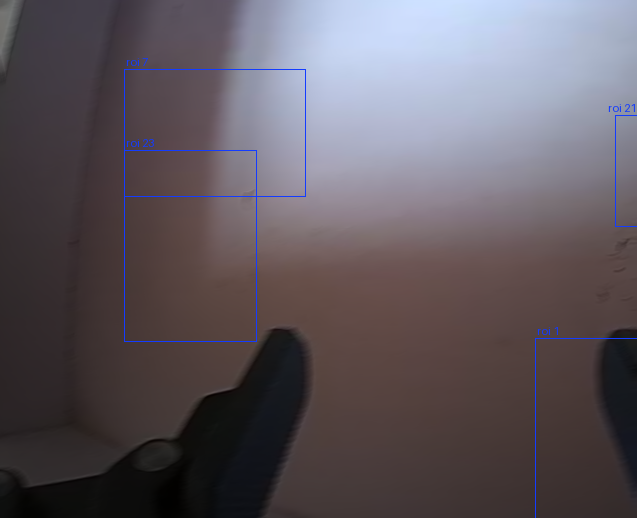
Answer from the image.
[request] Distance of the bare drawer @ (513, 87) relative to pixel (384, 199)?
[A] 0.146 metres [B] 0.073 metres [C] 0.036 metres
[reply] [B]
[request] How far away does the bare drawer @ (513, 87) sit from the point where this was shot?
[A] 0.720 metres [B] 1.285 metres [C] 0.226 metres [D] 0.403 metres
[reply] [C]
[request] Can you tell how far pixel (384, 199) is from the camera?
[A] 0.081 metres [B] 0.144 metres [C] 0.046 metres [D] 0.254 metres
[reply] [D]
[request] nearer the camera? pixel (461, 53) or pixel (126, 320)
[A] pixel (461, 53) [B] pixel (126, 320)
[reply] [A]
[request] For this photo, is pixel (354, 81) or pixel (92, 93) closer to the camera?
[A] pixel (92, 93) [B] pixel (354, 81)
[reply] [B]
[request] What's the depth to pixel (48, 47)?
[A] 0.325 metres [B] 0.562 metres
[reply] [A]
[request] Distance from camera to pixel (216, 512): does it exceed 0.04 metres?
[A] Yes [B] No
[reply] [A]
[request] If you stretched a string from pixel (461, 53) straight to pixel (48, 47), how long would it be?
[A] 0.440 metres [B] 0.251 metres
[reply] [B]
